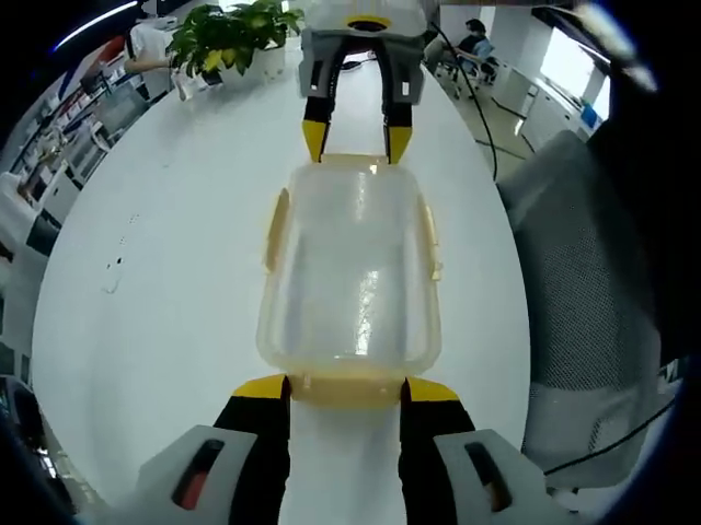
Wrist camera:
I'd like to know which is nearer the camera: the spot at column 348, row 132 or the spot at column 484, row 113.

The spot at column 348, row 132.

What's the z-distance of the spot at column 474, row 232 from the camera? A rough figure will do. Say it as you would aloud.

Twenty-six centimetres.

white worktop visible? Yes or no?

Yes.

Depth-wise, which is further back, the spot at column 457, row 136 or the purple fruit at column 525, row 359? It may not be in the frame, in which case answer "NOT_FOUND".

NOT_FOUND

